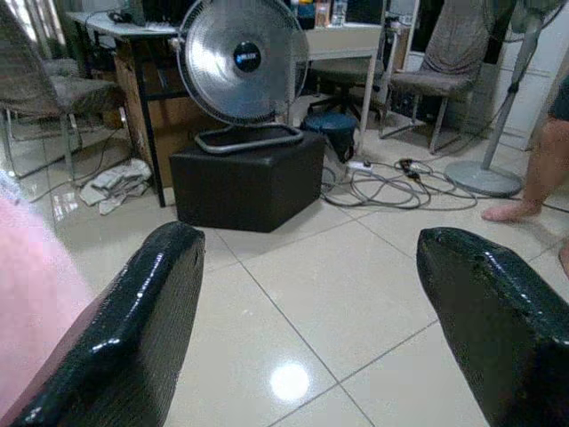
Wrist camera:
How far does the camera sit from the surface at 539,295, in cm? Roughly is fine. Just the number.
Answer: 6
Depth reading at the surface at 240,71, in cm? Roughly is fine. Just the number.
Answer: 119
Estimate the distance from the camera to the surface at 549,142. I need it in cm. Roughly is fine. Just the number.
Answer: 117
